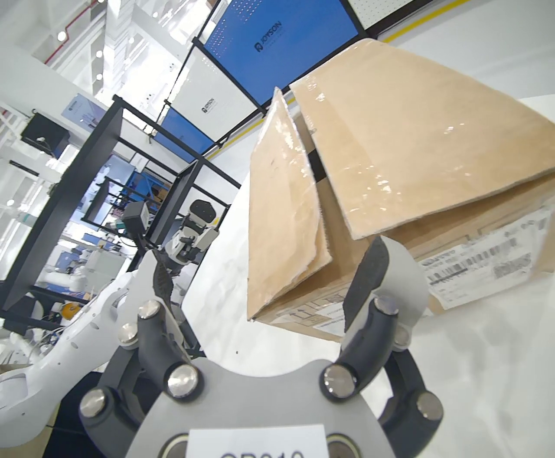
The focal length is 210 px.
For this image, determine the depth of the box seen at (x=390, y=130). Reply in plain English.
The z-distance from the camera to the box seen at (x=390, y=130) is 17.0cm.
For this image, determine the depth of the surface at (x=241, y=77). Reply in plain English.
The z-distance from the camera to the surface at (x=241, y=77) is 231.8cm.
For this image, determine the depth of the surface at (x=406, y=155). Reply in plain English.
The z-distance from the camera to the surface at (x=406, y=155) is 15.1cm.
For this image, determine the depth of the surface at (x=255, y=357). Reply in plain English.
The z-distance from the camera to the surface at (x=255, y=357) is 38.3cm.
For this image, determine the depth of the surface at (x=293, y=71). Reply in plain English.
The z-distance from the camera to the surface at (x=293, y=71) is 211.8cm.
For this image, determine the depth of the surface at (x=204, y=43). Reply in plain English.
The z-distance from the camera to the surface at (x=204, y=43) is 207.3cm.
